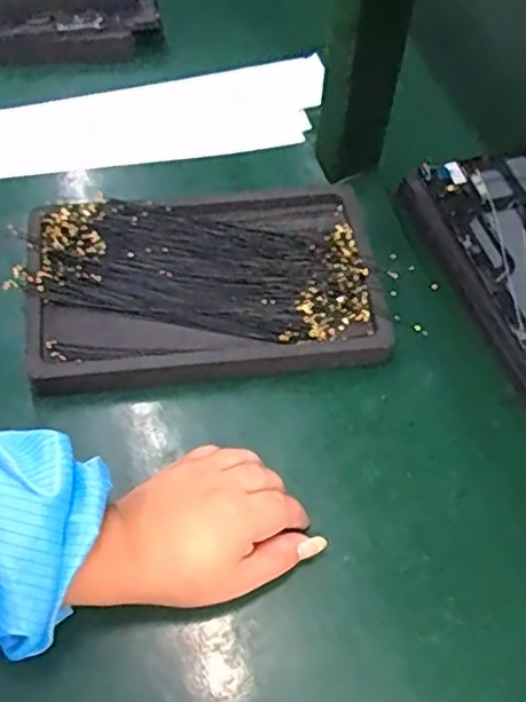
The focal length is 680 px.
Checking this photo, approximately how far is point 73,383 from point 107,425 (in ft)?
0.118

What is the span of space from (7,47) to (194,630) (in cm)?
54.6

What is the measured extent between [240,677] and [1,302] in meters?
0.296

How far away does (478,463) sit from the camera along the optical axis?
1.447ft

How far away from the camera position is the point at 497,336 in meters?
0.481

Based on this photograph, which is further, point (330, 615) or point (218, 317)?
point (218, 317)

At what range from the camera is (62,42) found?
2.134ft

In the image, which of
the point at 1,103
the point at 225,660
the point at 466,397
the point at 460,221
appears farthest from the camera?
the point at 1,103

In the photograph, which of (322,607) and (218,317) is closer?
(322,607)

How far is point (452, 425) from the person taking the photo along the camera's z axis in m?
0.455

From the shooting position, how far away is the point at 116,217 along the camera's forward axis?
20.53 inches

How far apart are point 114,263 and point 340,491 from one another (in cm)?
23.5

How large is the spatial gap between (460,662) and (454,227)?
0.324 m

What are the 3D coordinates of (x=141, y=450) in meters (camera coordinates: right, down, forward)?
(-0.078, 0.066, 0.436)

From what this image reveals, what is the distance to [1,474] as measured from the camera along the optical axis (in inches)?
12.72

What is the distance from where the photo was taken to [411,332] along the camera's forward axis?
478mm

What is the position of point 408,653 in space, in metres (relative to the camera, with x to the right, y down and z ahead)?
(0.083, 0.172, 0.365)

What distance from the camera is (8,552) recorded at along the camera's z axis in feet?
1.011

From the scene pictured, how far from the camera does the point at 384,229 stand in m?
0.530

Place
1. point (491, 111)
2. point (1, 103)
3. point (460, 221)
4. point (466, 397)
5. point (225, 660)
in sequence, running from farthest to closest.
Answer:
point (491, 111)
point (1, 103)
point (460, 221)
point (466, 397)
point (225, 660)

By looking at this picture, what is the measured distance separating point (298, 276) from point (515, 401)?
0.577ft

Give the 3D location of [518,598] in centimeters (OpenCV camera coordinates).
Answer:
(15.2, 14.7, 38.5)

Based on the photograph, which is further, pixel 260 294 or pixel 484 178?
pixel 484 178
